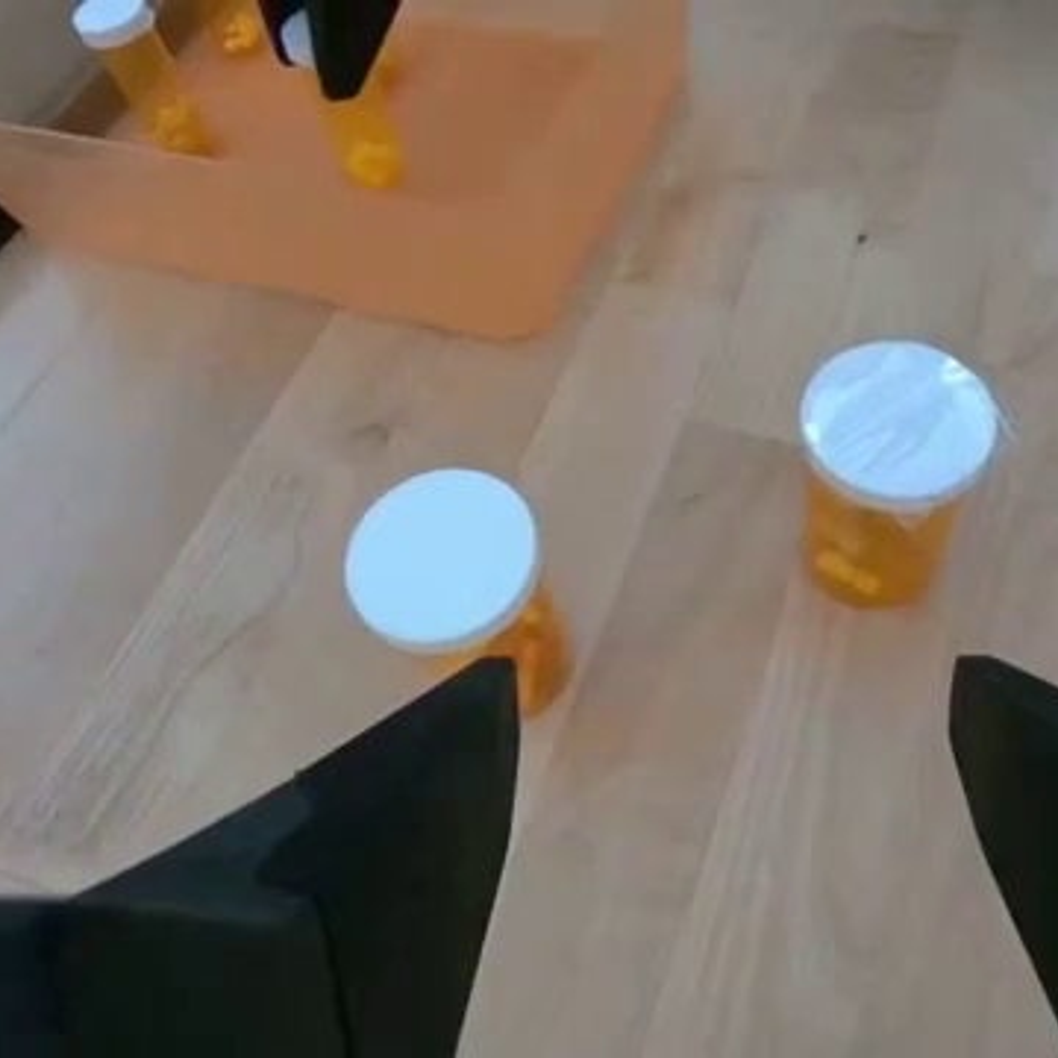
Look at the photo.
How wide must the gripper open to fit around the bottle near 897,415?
3.8 centimetres

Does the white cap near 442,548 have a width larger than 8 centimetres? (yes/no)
No

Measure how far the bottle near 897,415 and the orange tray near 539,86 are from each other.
26.1 centimetres

